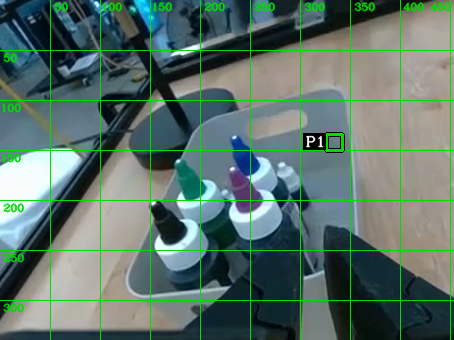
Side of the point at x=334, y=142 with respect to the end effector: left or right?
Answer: Right.
